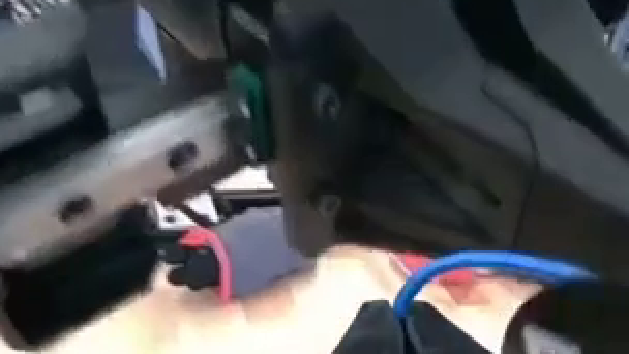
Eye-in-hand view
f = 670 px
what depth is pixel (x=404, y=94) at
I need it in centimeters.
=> roughly 11.2 centimeters
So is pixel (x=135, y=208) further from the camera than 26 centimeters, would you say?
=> no
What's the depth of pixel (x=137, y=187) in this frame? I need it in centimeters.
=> roughly 12.6 centimeters
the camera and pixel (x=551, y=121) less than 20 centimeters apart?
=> yes
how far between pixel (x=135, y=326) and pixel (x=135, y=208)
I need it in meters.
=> roughly 0.373 meters
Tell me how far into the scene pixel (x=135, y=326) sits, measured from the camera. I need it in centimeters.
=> roughly 48.2 centimeters
